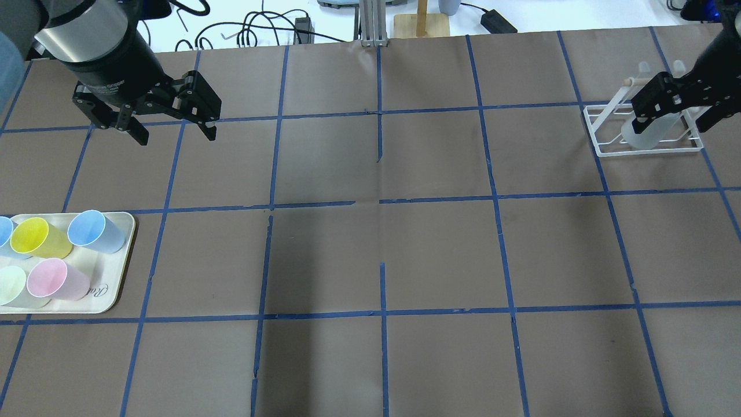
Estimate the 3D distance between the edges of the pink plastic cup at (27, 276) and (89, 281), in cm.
9.9
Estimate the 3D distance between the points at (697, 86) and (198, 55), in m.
1.085
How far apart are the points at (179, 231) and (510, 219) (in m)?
0.710
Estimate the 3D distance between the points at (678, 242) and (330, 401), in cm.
74.8
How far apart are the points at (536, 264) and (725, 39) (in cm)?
47.3
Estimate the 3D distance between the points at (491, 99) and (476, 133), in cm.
10.8
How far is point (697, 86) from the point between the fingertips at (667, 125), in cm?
10.7
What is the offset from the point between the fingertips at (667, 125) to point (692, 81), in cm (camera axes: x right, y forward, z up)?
-4.1, -9.7, 3.4
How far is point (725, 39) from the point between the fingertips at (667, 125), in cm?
16.2
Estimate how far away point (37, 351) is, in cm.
79.4
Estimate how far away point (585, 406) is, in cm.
70.2
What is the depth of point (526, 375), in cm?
72.6
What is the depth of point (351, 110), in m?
0.990
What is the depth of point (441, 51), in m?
1.048
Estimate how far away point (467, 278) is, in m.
0.805
